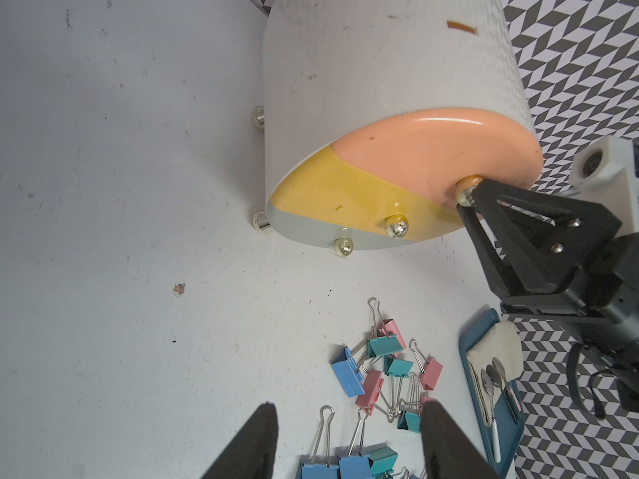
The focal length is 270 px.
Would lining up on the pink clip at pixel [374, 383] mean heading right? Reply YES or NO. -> YES
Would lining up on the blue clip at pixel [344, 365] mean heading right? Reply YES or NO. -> YES
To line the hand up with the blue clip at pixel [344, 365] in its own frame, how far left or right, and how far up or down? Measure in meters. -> To center the blue clip at pixel [344, 365] on the tool axis, the gripper moves 0.012 m right and 0.181 m down.
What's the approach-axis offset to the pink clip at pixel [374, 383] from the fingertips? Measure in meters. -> Measured along the approach axis, the fingertips are short of the pink clip at pixel [374, 383] by 0.198 m.
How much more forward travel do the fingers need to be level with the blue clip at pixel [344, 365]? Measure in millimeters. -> The fingertips would come level with the blue clip at pixel [344, 365] after a forward move of 183 mm.
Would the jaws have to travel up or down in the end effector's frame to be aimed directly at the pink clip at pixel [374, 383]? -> For pointing at the pink clip at pixel [374, 383], the required vertical shift in the end effector's frame is down.
